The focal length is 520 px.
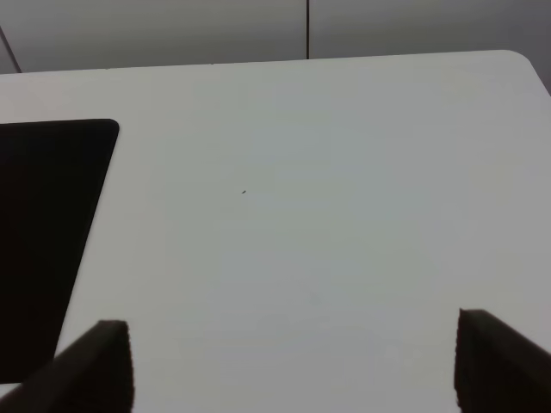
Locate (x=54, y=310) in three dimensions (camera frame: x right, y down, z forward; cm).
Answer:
(-18.0, 8.3, 42.8)

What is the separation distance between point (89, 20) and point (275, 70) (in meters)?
0.247

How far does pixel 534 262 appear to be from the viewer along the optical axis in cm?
44.0

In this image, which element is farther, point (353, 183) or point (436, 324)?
point (353, 183)

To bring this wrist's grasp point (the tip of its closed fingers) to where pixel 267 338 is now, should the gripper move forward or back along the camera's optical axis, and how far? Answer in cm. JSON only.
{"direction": "forward", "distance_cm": 28.5}

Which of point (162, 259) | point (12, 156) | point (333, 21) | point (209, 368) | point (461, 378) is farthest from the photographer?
point (333, 21)

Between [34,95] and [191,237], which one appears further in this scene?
[34,95]

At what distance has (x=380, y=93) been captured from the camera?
1.967 ft

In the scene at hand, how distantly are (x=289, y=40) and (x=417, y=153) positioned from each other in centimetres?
26.8

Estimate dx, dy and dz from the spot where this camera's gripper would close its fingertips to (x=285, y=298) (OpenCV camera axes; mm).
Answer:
(4, 44, 308)

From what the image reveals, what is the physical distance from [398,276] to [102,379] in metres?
0.361

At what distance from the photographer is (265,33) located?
691mm

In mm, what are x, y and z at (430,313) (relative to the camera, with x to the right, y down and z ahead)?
(119, 83, 413)

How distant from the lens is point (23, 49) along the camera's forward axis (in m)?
0.694

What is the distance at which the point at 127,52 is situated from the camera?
70.5 centimetres

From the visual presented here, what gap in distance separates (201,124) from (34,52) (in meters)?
0.290

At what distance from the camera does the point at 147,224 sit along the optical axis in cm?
48.5

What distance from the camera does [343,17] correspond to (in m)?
0.677

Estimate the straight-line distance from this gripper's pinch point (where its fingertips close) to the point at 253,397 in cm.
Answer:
27.7

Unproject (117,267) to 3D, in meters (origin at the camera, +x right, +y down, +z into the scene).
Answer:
(-0.138, 0.052, 0.456)

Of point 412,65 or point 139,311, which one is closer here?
point 139,311

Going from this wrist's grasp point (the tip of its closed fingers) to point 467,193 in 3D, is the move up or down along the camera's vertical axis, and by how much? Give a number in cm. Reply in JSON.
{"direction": "up", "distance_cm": 4.3}

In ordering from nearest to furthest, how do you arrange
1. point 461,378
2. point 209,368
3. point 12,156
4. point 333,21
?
1. point 461,378
2. point 209,368
3. point 12,156
4. point 333,21

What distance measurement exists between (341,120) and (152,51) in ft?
0.968

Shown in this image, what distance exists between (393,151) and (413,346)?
0.213 m

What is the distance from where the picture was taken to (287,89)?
612 mm

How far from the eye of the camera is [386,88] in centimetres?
60.5
